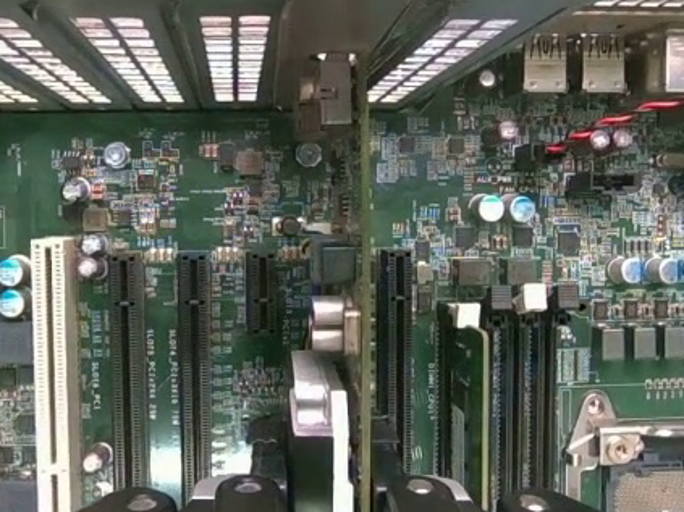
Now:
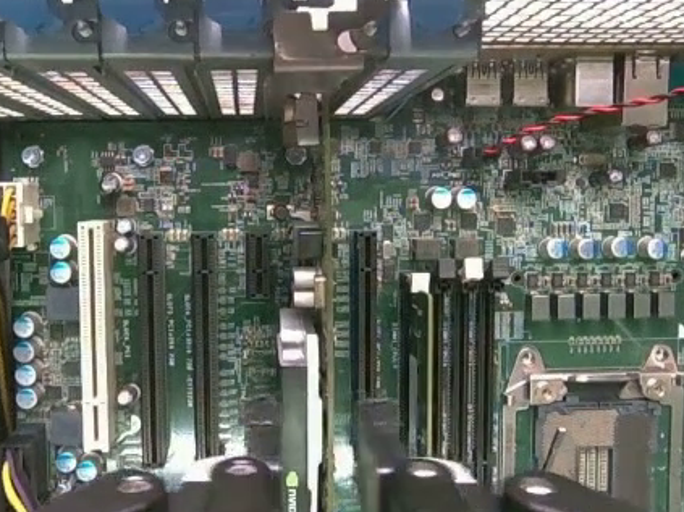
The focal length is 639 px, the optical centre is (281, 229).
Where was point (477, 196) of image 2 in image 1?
[534, 206]
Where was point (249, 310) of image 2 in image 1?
[250, 350]
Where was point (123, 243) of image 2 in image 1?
[91, 265]
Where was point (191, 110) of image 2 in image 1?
[177, 95]
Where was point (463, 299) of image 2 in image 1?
[517, 334]
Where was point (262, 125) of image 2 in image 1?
[267, 117]
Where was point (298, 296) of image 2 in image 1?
[318, 335]
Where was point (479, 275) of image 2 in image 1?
[542, 305]
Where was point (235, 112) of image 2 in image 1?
[233, 98]
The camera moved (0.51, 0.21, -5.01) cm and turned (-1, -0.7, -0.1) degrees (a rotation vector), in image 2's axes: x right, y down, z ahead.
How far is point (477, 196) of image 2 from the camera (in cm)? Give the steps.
In image 1: (534, 206)
Lens distortion: small
Corrected for the turn = (534, 206) rotated by (1, 0.7, 0.1) degrees = (543, 195)
Disparity in x = 543 - 477 = 66 px
Pixels from centre = 543 - 281 = 262 px
Depth = (focal length * move right - pixels from centre * move ahead) / disparity = (639 * 0.51 - 262 * (-5.01)) / 66 = (325.89 - (-1312.62)) / 66 = 1638.51 / 66 = 24.8 cm
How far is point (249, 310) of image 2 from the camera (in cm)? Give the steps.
In image 1: (250, 350)
Lens distortion: small
Corrected for the turn = (250, 350) rotated by (1, 0.7, 0.1) degrees = (258, 338)
Disparity in y = 338 - 310 = 28 px
Pixels from centre = 338 - 229 = 109 px
Depth = (focal length * move down - pixels from centre * move ahead) / disparity = (639 * 0.21 - 109 * (-5.01)) / 28 = (134.19 - (-546.09)) / 28 = 680.28 / 28 = 24.3 cm
